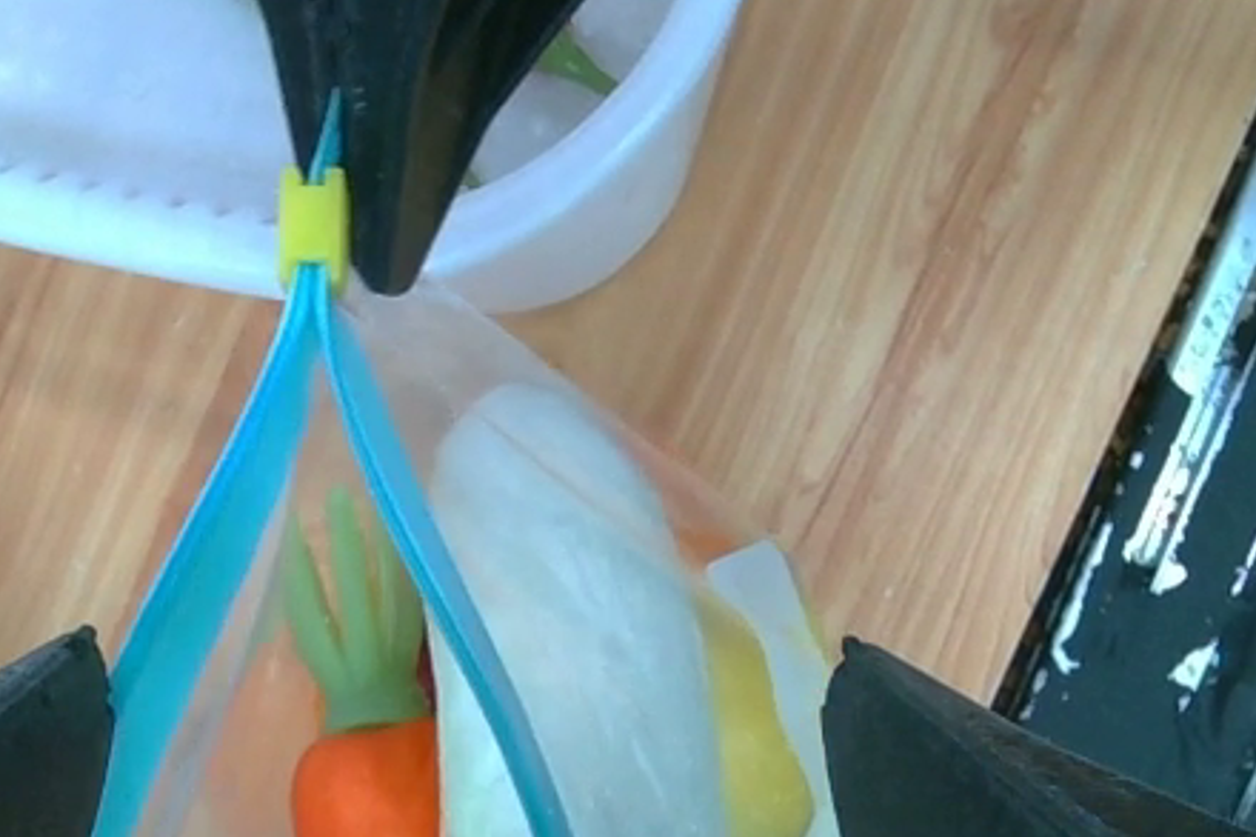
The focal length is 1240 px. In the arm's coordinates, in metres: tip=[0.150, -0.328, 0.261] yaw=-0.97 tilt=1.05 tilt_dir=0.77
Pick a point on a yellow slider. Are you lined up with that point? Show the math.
Yellow slider: pixel (309, 224)
Where the gripper would land, going straight down: (533, 666)
Error right in the picture ≈ -0.016 m
Error up in the picture ≈ 0.051 m
Picture right, in the arm's axes = (cos(yaw), sin(yaw)) = (cos(-0.97), sin(-0.97)) = (0.565, -0.825)
Picture up, in the arm's axes = (-sin(yaw), cos(yaw)) = (0.825, 0.565)
Move = error right · picture right + error up · picture up = -0.016 · (0.565, -0.825) + 0.051 · (0.825, 0.565) = (0.033, 0.042) m
Target = tip + move = (0.150, -0.328) + (0.033, 0.042) = (0.183, -0.286) m
Distance to move = √(0.033² + 0.042²) = 0.053 m
Lined up (within 0.02 m)? 0.053 ≥ 0.02, so no
